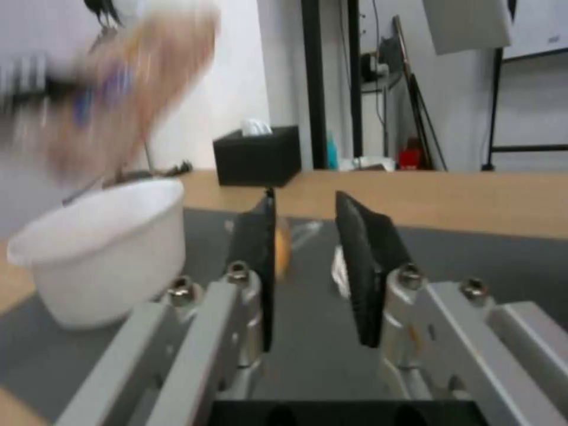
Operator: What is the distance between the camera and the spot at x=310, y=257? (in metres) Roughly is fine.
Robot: 0.44
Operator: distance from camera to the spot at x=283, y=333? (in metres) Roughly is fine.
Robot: 0.32
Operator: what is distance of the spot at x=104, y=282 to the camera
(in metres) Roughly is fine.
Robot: 0.35
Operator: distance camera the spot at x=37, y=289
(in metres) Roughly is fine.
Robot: 0.35
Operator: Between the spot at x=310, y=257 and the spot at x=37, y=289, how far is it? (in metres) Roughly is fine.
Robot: 0.35
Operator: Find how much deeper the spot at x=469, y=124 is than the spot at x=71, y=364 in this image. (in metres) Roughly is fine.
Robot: 2.24
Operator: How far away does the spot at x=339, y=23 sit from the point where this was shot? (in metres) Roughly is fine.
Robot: 1.29
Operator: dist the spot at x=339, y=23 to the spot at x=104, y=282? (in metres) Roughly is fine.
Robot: 1.26
